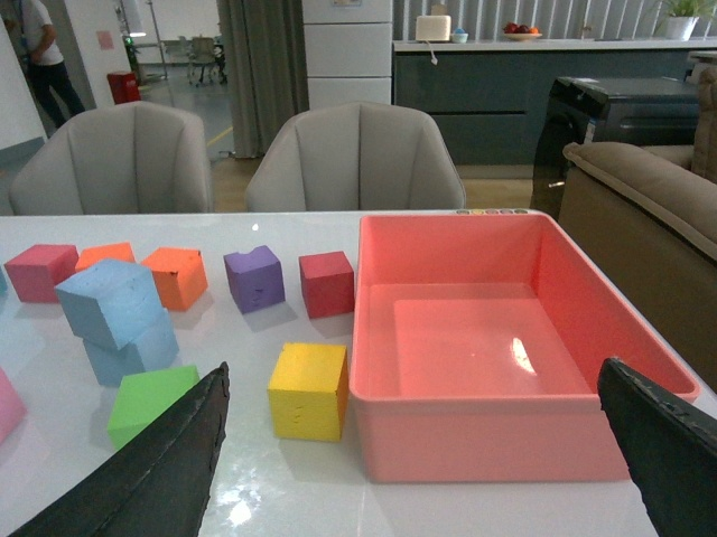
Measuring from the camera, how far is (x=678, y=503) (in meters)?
0.077

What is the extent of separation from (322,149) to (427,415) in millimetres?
818

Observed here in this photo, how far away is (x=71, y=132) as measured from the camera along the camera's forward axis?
1023mm

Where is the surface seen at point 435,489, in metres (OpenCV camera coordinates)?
(0.062, 0.177, 0.364)

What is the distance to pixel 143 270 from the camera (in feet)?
1.438

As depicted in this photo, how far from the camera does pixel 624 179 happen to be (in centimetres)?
132.7

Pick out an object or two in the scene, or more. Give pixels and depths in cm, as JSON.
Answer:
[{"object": "pink bin", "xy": [482, 420], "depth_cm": 31.6}]

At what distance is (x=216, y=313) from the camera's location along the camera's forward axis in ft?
1.923

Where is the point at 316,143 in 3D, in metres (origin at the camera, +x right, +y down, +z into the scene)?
(-0.097, -0.298, 1.020)

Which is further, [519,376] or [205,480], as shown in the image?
[519,376]

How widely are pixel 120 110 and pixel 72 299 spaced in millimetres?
804

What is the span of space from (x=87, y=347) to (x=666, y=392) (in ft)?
1.597

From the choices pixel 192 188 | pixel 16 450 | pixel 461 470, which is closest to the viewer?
pixel 461 470

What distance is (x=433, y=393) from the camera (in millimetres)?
455

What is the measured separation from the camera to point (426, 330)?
545 mm

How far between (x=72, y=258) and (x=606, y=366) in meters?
0.690

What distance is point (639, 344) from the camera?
37.7cm

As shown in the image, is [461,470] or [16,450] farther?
[16,450]
